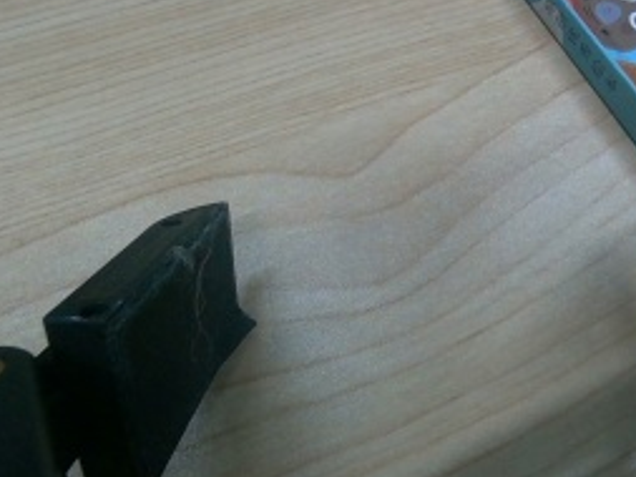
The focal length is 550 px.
Question: is the surface at <541, 305> closer than 20 cm to the camera
(yes/no)
Answer: Yes.

Question: does the surface at <272, 360> exceed 6 cm in distance from the camera
(yes/no)
Answer: Yes.

Question: Give me the depth of the surface at <481, 380>. Use centimetres.
Answer: 9.4 cm from the camera.

Question: The surface at <177, 8> is further than the surface at <433, 202> by how much (centimetres)?
Answer: The surface at <177, 8> is 3.3 cm farther back.

Question: What distance separates the surface at <561, 124> from the camera (centimetres)?
Answer: Roughly 11.4 cm from the viewpoint.

Question: Can you tell if the surface at <486, 194> is more than 6.7 cm away from the camera? (yes/no)
Answer: Yes.

